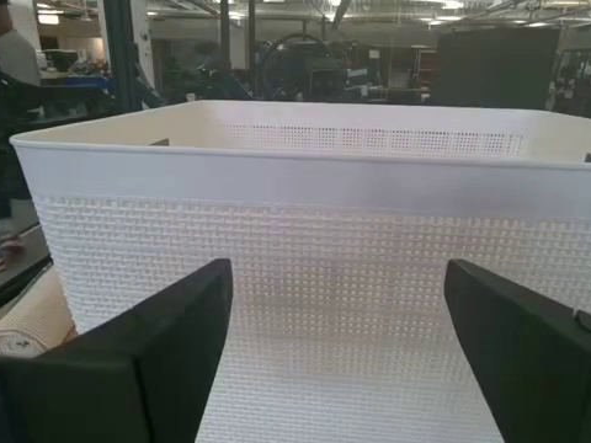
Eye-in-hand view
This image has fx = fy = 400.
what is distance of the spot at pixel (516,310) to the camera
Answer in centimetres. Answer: Around 7.7 centimetres
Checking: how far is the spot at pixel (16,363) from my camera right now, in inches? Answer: Around 1.5 inches
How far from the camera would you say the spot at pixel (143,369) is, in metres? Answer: Around 0.062 metres
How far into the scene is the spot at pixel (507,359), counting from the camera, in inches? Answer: Around 3.2 inches
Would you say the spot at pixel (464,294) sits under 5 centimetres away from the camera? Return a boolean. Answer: False
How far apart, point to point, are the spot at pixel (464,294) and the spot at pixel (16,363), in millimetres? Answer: Around 89 millimetres
